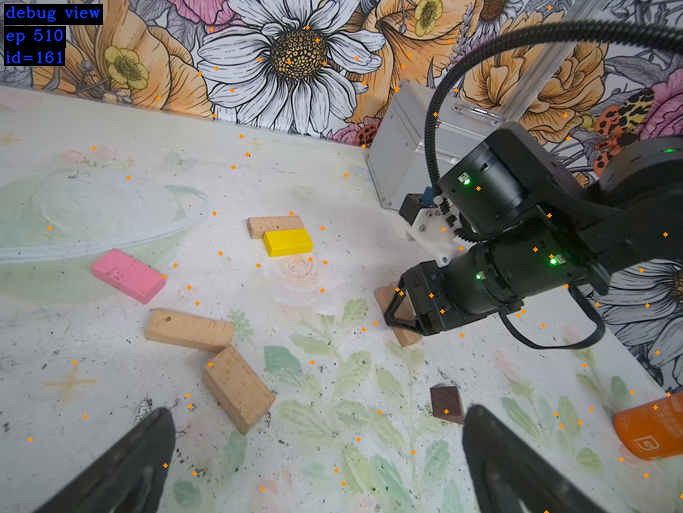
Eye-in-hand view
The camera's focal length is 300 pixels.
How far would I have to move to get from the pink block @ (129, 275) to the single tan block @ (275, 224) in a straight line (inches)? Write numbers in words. seven inches
